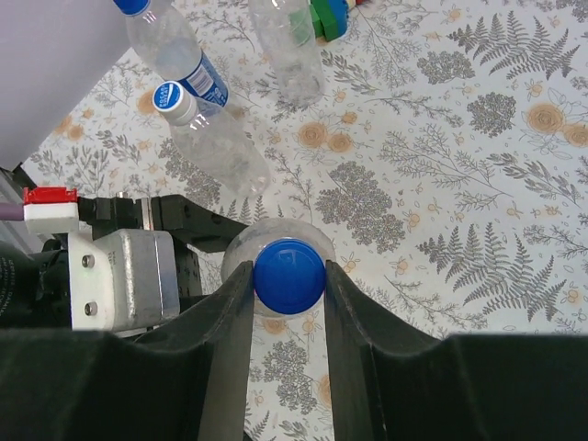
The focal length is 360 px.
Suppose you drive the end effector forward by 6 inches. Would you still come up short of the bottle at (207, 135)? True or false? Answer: True.
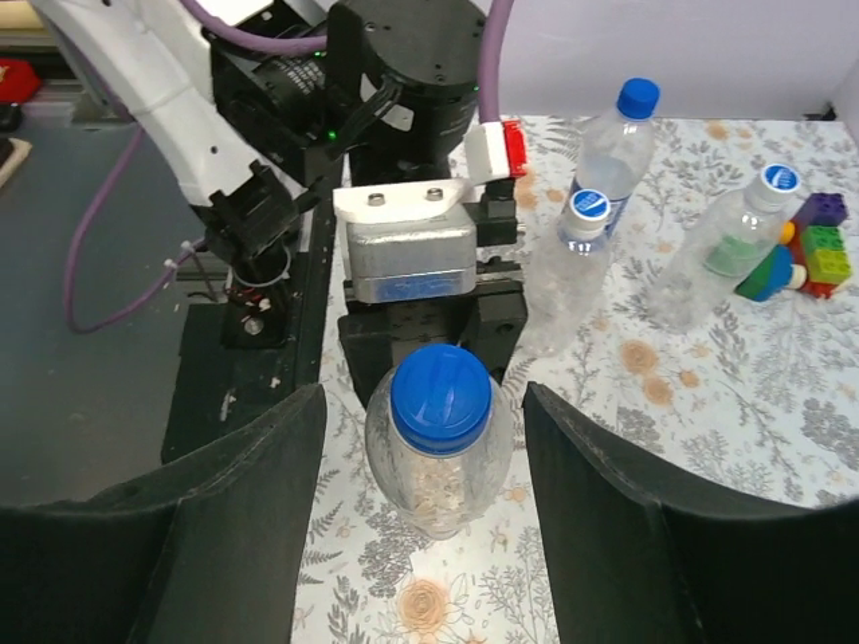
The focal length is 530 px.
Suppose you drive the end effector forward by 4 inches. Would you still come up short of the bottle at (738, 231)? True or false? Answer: True.
